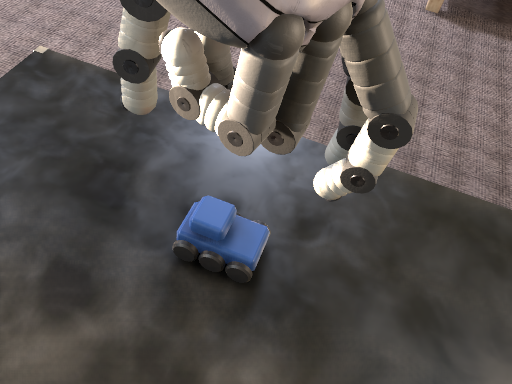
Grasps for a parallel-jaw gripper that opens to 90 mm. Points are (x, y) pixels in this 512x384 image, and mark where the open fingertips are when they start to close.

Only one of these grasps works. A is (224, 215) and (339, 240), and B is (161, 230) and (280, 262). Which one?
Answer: B

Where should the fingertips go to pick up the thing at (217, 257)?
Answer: [[202, 281], [237, 212]]

